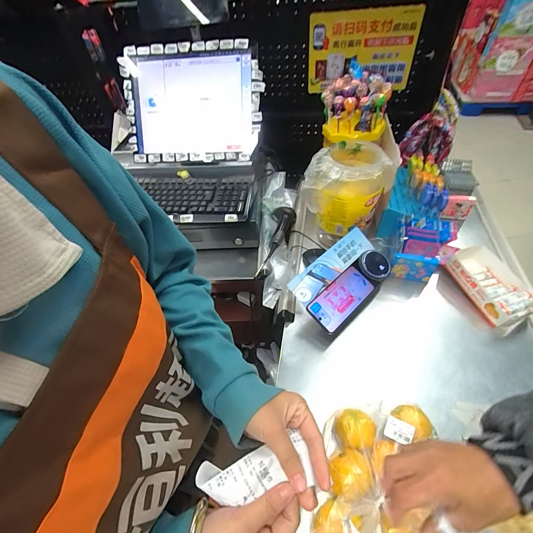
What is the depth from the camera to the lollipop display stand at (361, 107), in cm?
66.1
